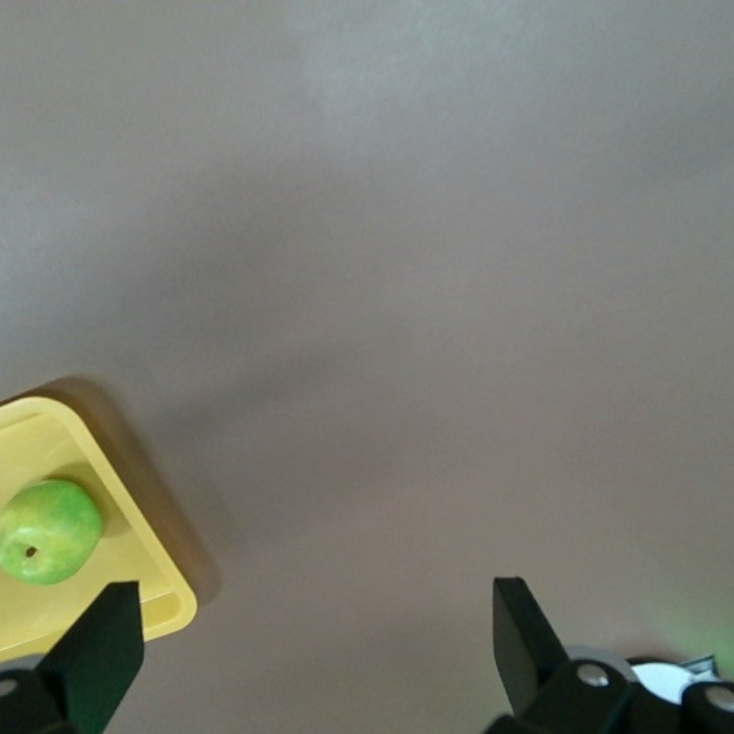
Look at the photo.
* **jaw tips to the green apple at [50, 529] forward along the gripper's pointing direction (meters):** 0.297
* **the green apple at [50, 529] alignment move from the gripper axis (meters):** left: 0.229, down: 0.098
